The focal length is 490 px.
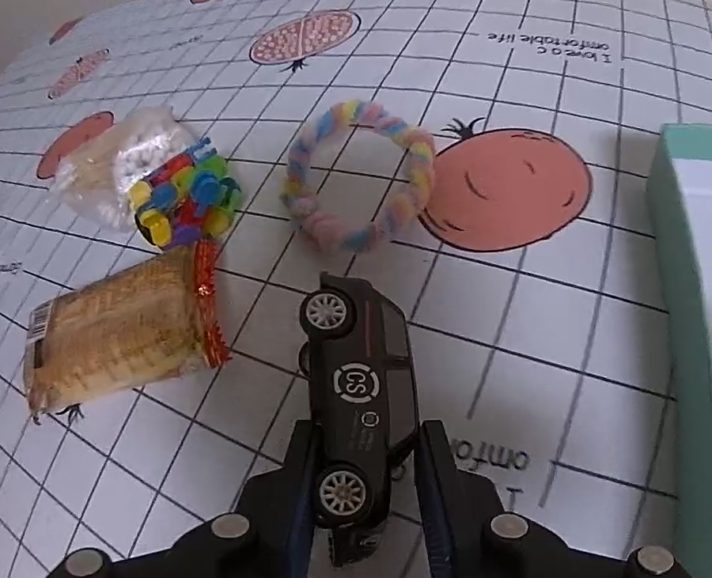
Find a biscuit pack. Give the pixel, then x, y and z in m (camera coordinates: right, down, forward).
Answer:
(125,343), at (-0.083, 0.019, 0.161)

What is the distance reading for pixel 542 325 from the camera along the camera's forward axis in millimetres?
148

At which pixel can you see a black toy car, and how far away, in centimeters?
(358,375), 11.4 centimeters

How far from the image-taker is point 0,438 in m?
0.183

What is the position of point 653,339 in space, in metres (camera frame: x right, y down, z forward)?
(0.095, 0.016, 0.135)

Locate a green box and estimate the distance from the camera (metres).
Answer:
(683, 264), 0.122 metres

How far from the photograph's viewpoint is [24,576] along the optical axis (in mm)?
143

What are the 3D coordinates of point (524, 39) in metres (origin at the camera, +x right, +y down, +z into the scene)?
(0.091, -0.136, 0.228)

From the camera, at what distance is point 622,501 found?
0.114m

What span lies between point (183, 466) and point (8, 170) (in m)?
0.329

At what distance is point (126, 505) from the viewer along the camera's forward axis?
15.1 cm

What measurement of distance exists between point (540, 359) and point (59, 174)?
0.252 metres

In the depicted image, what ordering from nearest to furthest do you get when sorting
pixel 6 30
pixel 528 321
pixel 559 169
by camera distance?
pixel 528 321, pixel 559 169, pixel 6 30

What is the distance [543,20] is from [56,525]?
34.8 cm

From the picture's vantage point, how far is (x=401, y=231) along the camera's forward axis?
182 mm

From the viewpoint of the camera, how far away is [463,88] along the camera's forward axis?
21.6 cm

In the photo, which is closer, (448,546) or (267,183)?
(448,546)

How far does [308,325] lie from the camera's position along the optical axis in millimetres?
119

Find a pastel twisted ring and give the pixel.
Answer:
(358, 177)

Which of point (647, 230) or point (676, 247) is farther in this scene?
point (647, 230)

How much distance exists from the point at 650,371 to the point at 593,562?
0.084m
